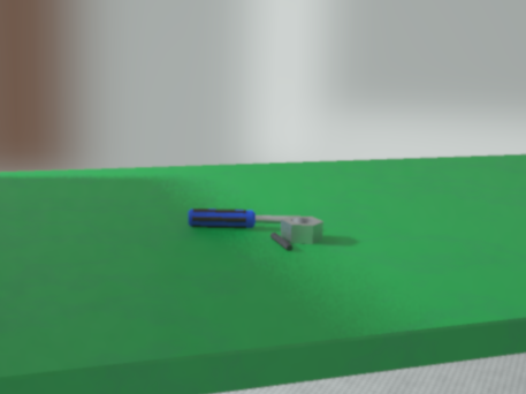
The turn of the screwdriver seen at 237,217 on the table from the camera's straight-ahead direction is 86 deg.
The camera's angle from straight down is 78 deg.
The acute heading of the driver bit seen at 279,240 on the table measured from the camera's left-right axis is 71 deg.
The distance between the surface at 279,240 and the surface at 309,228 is 3.4 centimeters.
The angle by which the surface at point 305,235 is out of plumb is 0 deg.
